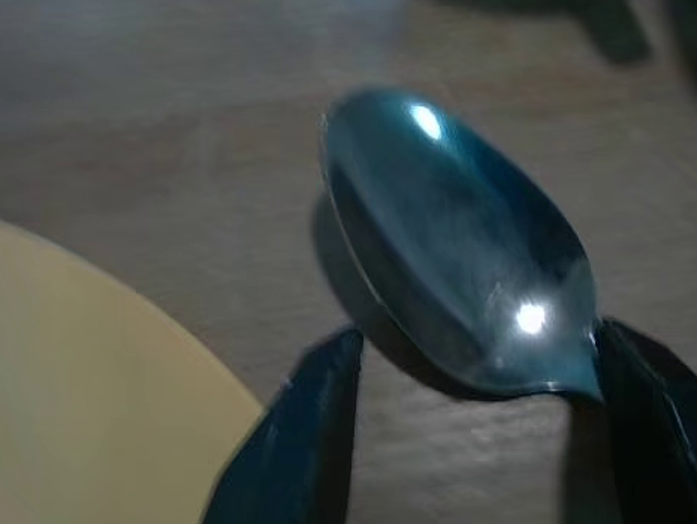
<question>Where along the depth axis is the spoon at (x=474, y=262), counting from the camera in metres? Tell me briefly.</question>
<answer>0.10 meters.</answer>
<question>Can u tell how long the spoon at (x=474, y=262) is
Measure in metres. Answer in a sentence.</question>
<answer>It's about 0.07 meters long.</answer>
